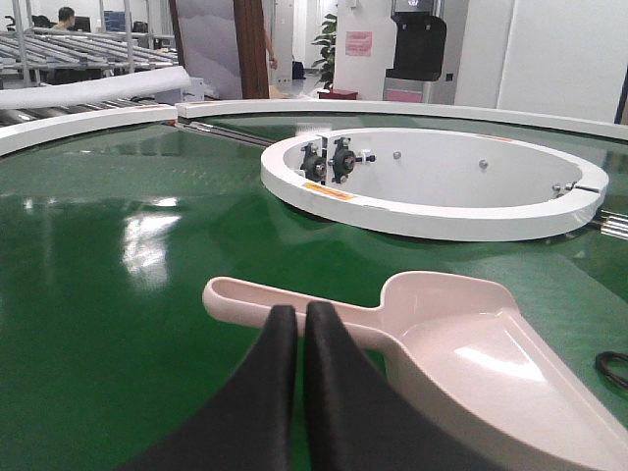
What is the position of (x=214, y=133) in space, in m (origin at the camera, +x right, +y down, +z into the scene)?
(-0.210, -0.196, 1.187)

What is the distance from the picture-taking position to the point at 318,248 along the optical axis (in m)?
0.584

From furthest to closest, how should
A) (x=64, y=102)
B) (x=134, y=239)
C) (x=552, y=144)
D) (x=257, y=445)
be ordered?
(x=64, y=102) > (x=552, y=144) > (x=134, y=239) > (x=257, y=445)

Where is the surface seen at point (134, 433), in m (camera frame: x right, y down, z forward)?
(-0.104, 0.139, 0.308)

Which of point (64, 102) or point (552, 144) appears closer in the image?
point (552, 144)

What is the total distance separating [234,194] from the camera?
2.497 ft

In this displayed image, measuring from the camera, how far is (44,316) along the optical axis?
0.426 meters

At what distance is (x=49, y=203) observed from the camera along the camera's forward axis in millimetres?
689

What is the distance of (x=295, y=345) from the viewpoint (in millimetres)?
113

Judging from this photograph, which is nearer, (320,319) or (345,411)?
(345,411)

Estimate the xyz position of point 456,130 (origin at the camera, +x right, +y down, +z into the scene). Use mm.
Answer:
(464, -248, 1435)

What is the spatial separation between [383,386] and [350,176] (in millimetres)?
1051

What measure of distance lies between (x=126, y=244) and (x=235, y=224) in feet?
0.467

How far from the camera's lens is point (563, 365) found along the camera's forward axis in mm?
387

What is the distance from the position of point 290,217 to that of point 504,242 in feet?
0.923

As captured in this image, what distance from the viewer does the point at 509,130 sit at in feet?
4.800

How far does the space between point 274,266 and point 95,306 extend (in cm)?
18.4

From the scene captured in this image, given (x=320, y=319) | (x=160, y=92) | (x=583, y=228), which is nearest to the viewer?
(x=320, y=319)

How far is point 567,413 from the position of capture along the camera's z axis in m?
0.338

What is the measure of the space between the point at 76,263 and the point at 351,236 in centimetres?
32.2

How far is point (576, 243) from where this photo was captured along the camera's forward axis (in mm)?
627

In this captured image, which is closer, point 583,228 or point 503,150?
point 583,228

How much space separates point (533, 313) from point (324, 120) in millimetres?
1086
